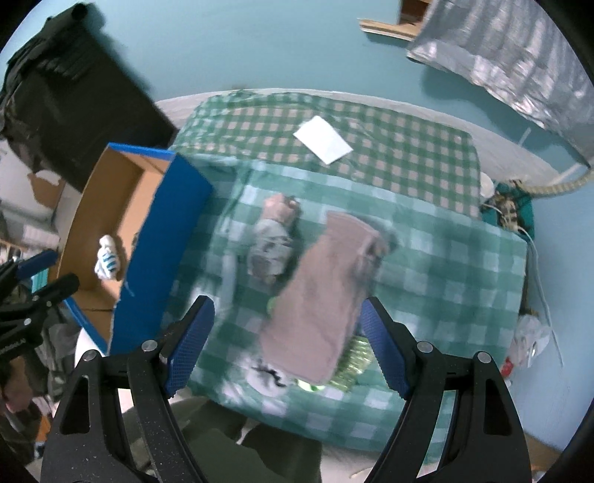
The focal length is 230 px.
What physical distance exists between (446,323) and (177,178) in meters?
0.42

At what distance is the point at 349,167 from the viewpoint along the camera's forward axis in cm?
68.0

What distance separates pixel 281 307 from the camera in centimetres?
26.1

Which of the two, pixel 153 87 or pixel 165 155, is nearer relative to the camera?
pixel 165 155

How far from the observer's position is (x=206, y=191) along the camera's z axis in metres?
0.35

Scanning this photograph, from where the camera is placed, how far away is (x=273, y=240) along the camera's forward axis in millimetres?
281

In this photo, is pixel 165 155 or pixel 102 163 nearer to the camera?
pixel 165 155

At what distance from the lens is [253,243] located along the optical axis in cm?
28.8

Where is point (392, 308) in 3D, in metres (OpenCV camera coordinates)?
(0.139, 0.091, 0.274)

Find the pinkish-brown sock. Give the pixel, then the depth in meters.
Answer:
(323, 294), 0.252 meters

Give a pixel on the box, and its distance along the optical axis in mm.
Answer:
(163, 253), 294 mm

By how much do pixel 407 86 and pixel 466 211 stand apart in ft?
1.50

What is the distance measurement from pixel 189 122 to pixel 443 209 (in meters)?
0.99

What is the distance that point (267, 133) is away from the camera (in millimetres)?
780

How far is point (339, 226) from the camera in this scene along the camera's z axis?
0.847ft

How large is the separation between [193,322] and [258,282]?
0.23m

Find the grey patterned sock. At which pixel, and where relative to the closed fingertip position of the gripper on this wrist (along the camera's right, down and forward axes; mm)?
(271, 245), offset (-21, -30, 150)

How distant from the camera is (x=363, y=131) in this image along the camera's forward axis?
0.69m

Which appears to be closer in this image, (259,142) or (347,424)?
(347,424)

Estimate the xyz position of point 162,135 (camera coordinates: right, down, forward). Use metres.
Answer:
(-0.703, -0.591, 1.049)
